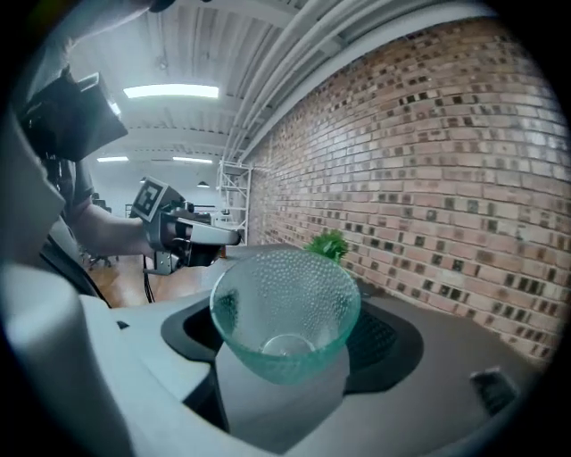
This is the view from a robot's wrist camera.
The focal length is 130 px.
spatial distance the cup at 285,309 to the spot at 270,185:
181.3cm.
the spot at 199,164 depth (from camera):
388.3cm.
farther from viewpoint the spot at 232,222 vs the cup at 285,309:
The spot at 232,222.
